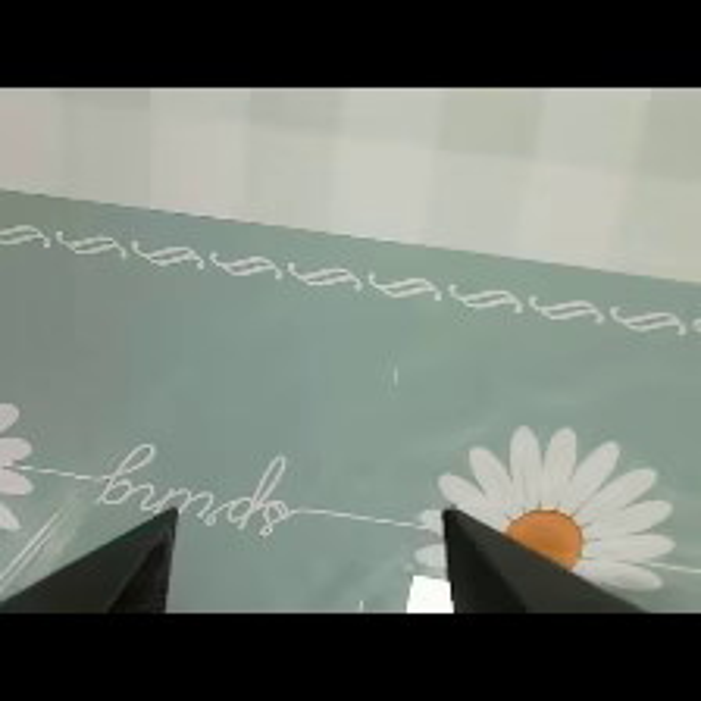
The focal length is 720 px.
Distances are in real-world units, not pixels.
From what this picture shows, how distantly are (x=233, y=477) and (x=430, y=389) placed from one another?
4.13 inches

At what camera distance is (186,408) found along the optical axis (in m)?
0.344

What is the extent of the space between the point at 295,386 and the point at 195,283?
66 millimetres

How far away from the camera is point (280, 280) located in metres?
0.321

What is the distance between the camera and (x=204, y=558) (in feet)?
1.213

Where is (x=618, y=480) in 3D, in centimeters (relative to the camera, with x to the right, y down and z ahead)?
(14.6, 4.1, 33.4)

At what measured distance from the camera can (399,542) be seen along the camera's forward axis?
355 millimetres

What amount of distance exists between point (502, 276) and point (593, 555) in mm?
143

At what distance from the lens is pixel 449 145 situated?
0.296 m

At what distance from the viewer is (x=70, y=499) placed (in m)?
0.366

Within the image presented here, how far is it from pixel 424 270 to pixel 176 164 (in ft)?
0.381

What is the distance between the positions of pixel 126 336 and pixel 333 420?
10.5 cm

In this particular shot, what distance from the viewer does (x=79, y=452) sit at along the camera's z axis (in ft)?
1.171

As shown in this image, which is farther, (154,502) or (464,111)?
(154,502)

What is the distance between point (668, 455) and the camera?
0.328 meters

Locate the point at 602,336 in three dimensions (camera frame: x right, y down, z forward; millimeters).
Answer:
(131, -24, 315)

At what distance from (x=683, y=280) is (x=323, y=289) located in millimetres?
152

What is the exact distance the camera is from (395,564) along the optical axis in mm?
359

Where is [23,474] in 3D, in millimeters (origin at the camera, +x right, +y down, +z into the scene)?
(-142, 42, 364)
